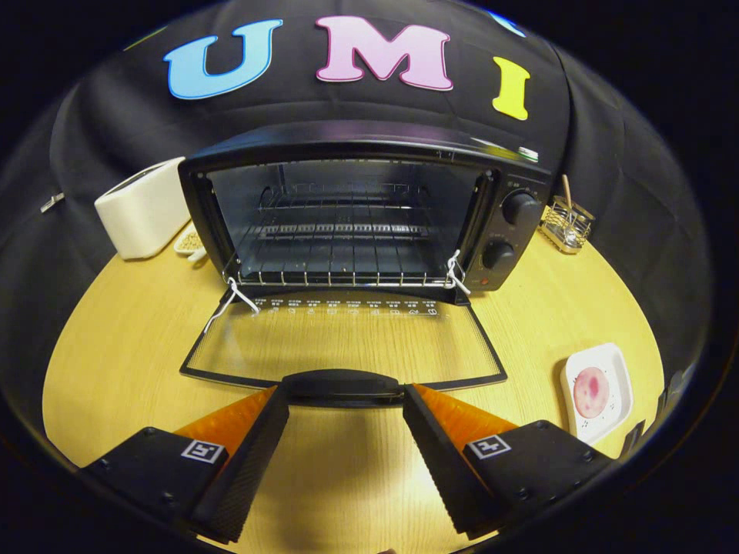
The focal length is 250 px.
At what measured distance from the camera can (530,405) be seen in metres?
0.196

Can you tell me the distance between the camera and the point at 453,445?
7.4 centimetres

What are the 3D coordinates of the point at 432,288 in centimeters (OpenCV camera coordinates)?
(6.8, 1.3, 26.5)

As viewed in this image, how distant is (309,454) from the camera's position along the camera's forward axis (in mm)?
162

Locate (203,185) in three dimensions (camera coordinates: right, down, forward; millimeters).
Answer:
(-145, -97, 176)

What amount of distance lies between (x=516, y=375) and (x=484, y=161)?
24.9cm

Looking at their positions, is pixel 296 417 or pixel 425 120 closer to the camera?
pixel 296 417

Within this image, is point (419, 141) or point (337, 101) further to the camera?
point (337, 101)

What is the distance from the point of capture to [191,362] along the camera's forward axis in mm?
205

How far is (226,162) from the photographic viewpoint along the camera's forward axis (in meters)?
0.161

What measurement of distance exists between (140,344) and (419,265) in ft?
1.251

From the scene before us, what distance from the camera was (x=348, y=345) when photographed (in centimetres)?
24.7

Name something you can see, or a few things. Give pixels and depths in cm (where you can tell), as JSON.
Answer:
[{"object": "white square plate", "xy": [617, 369]}, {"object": "toaster oven door", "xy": [340, 342], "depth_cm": 24.9}, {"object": "wire rack", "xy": [340, 265]}, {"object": "white boxy appliance", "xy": [142, 208], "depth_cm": 26.9}, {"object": "pale wooden table", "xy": [117, 362]}, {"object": "small wire holder", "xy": [565, 223]}]

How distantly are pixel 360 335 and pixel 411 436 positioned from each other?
0.130m

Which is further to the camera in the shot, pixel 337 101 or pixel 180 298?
pixel 337 101

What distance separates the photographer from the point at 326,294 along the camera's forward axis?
0.968 feet

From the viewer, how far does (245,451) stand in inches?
2.56

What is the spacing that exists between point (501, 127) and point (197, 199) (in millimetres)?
856
